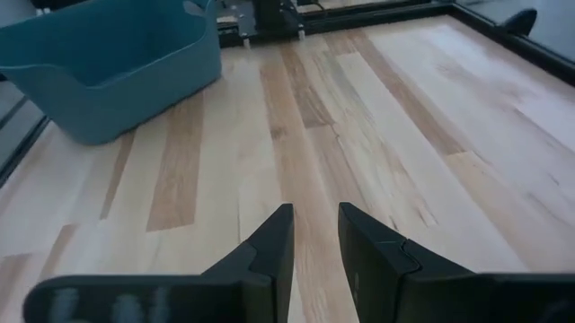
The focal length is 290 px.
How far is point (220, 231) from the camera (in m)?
0.271
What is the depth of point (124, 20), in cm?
47.0
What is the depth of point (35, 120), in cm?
43.4
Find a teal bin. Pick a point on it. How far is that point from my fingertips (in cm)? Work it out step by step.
Where the fingertips would meet: pixel (317, 212), depth ≈ 10.9 cm
Teal bin: pixel (109, 58), depth ≈ 47.8 cm
Ahead = object depth − fingertip depth = 47.8 − 10.9 = 36.9 cm
Right of the fingertips ≈ -30.8 cm
Down from the fingertips ≈ -19.2 cm
Distance = √(ahead² + right² + down²) = √(36.9² + (-30.8)² + (-19.2)²) = 51.8 cm
